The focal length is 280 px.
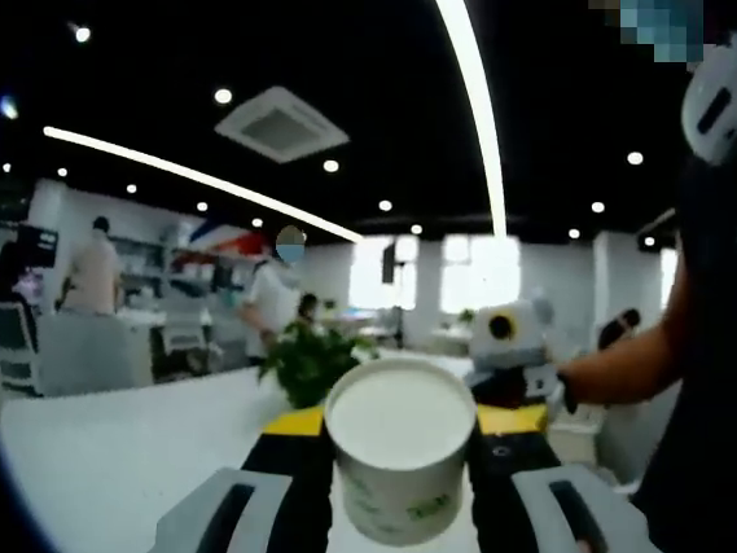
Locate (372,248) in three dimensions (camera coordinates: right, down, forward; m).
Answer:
(0.092, -0.681, 6.603)

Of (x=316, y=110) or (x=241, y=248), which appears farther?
(x=241, y=248)

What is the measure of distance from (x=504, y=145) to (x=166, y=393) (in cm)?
351.4

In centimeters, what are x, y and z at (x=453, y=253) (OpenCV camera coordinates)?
(181.7, -51.0, 569.7)

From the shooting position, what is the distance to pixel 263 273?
1.548 m

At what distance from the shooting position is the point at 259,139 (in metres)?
2.200

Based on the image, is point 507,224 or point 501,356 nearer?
point 501,356

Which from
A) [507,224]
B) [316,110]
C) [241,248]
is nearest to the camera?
[316,110]

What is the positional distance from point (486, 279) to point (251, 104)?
504.4 cm

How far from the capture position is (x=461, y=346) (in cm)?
320.6

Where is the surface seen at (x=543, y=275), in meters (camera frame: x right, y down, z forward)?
(3.452, -0.069, 4.701)

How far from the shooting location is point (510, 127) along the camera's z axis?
2.278 m

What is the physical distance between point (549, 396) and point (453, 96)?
8.546 ft

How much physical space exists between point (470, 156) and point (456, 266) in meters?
2.982

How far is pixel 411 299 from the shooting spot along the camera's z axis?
19.753 ft

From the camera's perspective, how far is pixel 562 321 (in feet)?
14.324

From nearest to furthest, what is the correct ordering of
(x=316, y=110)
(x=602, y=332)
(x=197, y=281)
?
1. (x=316, y=110)
2. (x=602, y=332)
3. (x=197, y=281)

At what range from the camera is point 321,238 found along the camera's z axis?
727.7cm

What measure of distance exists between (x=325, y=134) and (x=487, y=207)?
340.0 centimetres

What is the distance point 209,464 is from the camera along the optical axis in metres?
0.439

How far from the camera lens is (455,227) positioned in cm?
574.2

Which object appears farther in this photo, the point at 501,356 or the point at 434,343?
the point at 434,343

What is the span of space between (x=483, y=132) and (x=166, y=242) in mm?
5225
